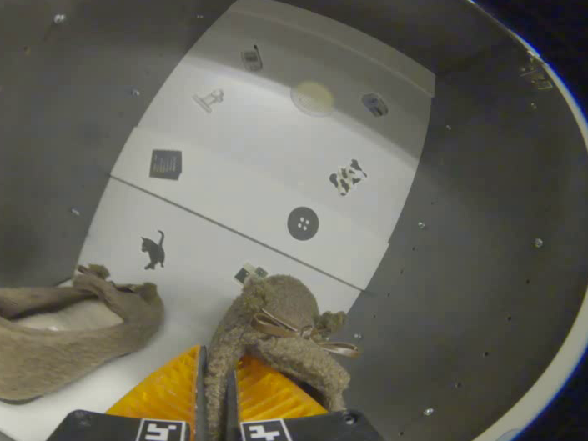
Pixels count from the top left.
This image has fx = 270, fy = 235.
> Is the white back panel @ (246, 187) nearer the camera than the shoe cabinet @ (21, 130), or is it the reverse?
the shoe cabinet
> Is the spot at (419, 236) nearer the camera than the spot at (374, 187), or is it the reverse?
the spot at (419, 236)
> Is the spot at (176, 430) nearer the camera than the spot at (26, 205), or is it the reverse?
the spot at (176, 430)
> Is the spot at (352, 126) nearer the camera than the spot at (48, 281), or is it the reverse?
the spot at (48, 281)
> Compute the depth of the spot at (232, 134) in camera coordinates. In centimeters, please.
approx. 29.4 cm
